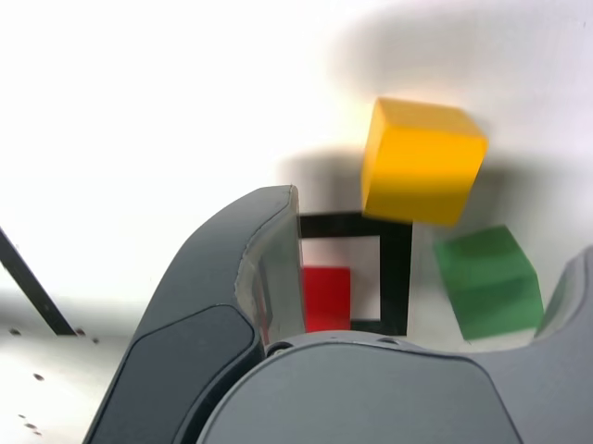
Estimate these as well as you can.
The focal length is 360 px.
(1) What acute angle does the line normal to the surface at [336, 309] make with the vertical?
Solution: 48°
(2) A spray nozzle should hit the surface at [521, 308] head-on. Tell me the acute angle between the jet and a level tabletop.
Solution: 89°
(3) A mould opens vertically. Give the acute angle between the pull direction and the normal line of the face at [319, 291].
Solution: 68°
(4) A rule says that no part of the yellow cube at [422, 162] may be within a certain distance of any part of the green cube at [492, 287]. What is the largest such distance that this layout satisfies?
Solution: 41 mm
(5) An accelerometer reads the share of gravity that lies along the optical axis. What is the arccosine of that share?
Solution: 34°
